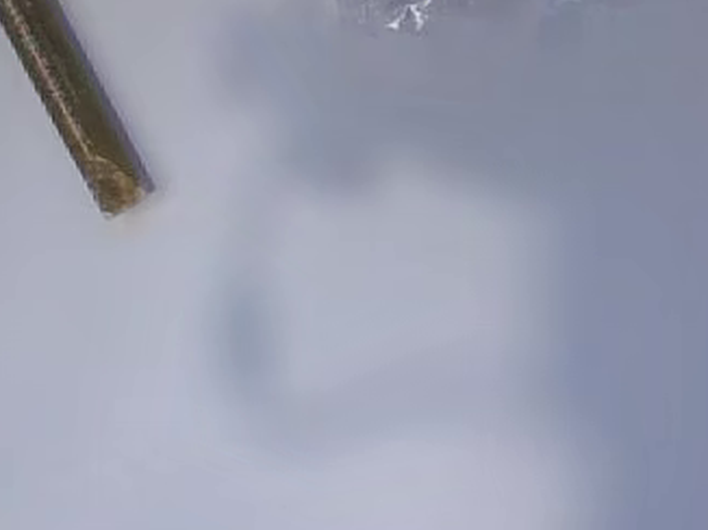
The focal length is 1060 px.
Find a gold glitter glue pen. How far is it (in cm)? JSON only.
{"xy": [85, 105], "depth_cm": 30.3}
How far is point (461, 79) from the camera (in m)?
0.297
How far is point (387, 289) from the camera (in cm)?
30.8
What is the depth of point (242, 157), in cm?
30.8
